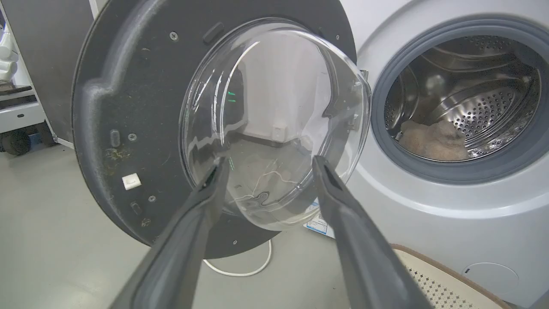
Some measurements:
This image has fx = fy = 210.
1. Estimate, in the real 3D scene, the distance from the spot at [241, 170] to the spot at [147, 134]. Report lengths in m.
It comes to 0.108 meters.
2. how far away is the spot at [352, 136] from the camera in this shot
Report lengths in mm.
Its depth is about 328 millimeters.
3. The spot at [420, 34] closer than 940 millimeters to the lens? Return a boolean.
true
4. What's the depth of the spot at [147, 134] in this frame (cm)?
21.6 centimeters.
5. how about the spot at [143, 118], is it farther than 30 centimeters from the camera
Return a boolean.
false
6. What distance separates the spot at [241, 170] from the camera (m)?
That's 0.252 meters.
